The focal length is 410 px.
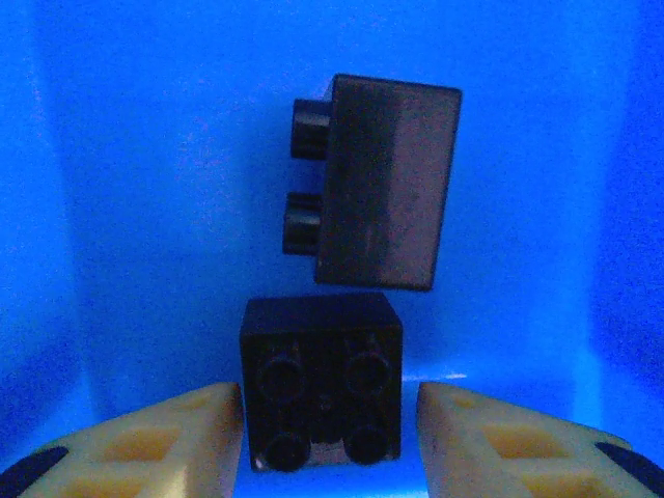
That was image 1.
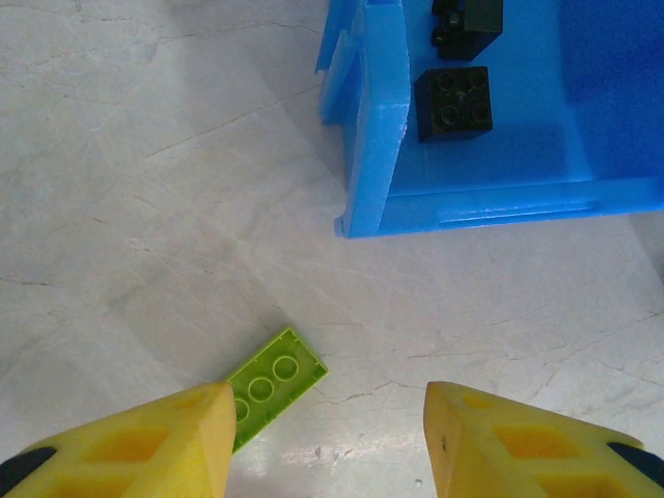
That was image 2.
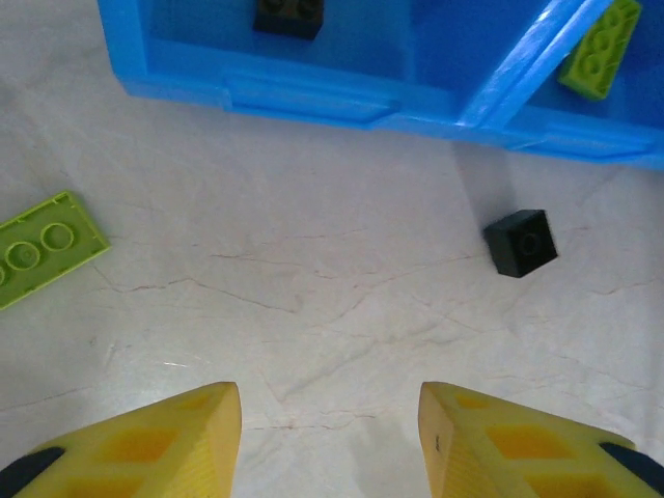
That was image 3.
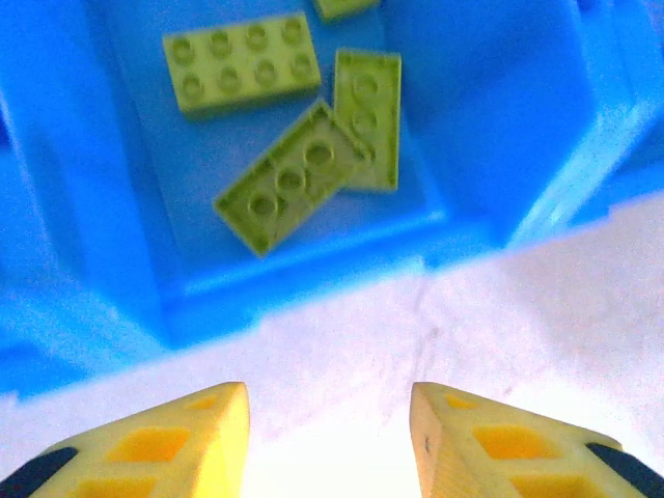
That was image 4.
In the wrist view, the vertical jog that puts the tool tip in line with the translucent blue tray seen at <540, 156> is 4.4 cm up.
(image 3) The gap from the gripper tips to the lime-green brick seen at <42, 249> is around 16.1 cm.
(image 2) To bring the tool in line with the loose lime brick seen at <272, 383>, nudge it left.
